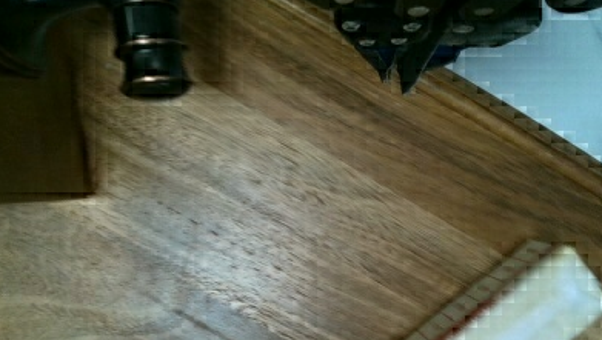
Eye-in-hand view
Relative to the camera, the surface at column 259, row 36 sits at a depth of 0.227 meters.
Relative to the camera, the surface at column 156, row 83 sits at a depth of 0.159 meters.
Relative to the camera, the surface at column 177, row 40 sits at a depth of 0.162 meters.
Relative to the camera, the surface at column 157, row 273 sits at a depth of 0.224 meters.
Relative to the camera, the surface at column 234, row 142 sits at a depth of 0.227 meters.
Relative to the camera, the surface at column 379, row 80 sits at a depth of 0.229 meters.
